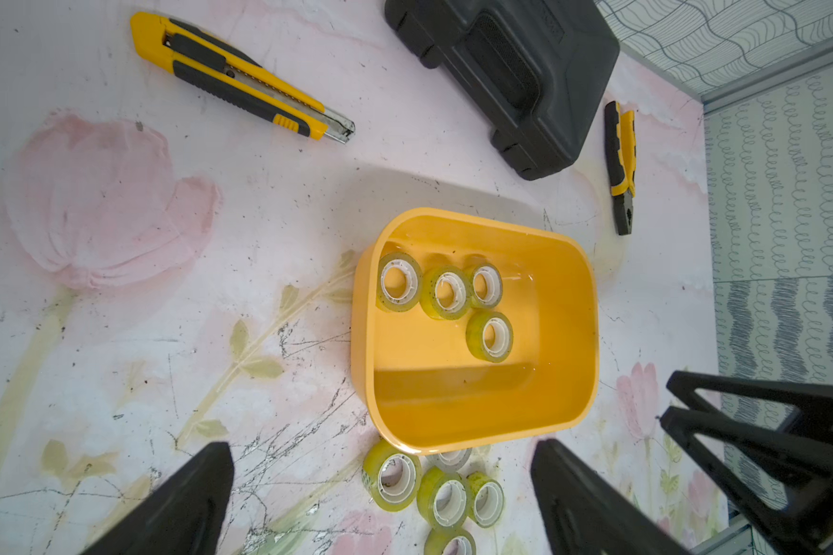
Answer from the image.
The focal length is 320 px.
planar TCP move to the tub seen at (475, 223) (mm): 73 right, then 10 up
TCP to the tub seen at (475, 223) along tool axis (mm): 184
fingertips → the loose rolls seen at (393, 475) (mm): 207
